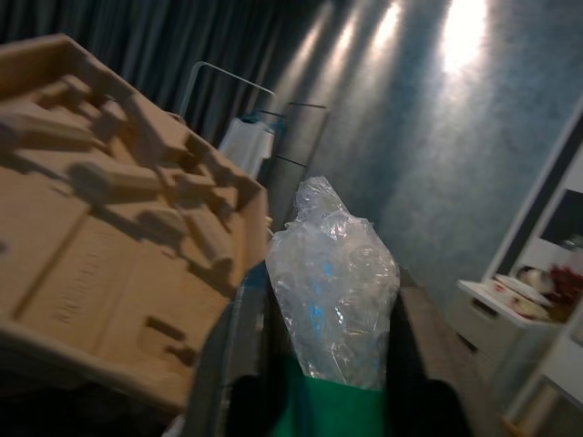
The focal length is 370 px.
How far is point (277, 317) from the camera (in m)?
0.08
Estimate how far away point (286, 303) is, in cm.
7.6
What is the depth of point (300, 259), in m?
0.08
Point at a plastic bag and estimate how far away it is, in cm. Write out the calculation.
Position in the image: (332, 270)
Edge pixels: (268, 270), (397, 291)
Size in pixels = √((397 - 268)² + (291 - 270)²) = 131 px
Actual size ≈ 2.8 cm
Depth = focal length · actual size / size in pixels = 370 · 2.8 / 131 = 7.9 cm
